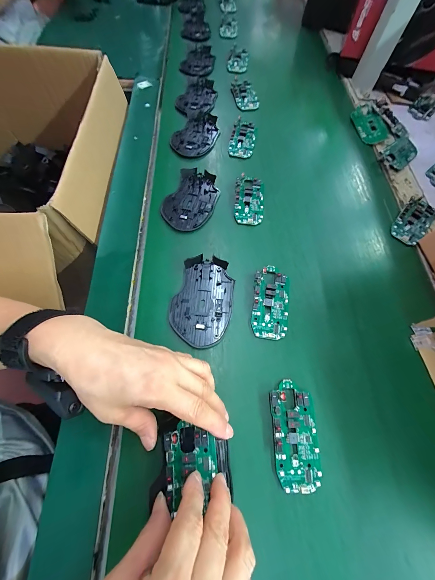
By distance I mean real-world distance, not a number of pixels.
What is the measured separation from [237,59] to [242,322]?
1.893 ft

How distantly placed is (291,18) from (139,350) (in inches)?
43.16

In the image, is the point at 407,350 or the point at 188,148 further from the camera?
the point at 188,148

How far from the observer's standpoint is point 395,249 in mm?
349

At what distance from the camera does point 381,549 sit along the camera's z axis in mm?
217

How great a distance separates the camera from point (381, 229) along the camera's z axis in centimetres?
35.8

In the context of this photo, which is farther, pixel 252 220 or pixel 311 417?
pixel 252 220

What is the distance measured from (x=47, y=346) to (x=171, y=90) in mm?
521

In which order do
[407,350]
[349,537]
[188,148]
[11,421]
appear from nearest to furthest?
[349,537] < [407,350] < [11,421] < [188,148]

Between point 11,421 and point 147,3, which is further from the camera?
point 147,3

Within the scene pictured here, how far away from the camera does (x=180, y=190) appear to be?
37.7 cm

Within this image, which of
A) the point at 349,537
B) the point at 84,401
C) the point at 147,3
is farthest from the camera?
the point at 147,3

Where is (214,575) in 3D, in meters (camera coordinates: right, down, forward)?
(-0.002, 0.171, 0.143)

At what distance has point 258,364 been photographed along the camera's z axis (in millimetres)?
275

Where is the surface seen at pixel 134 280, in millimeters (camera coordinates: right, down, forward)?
(-110, -13, 314)

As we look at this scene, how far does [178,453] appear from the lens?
0.730 feet

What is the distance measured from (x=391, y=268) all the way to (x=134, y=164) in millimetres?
417

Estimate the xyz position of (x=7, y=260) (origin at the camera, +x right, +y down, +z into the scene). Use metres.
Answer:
(-0.244, -0.034, 0.278)

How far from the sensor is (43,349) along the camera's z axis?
0.599 ft

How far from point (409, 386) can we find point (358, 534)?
0.501 feet

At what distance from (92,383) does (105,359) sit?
0.061 ft

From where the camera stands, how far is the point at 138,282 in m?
0.317

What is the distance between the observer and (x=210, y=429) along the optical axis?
0.201 meters
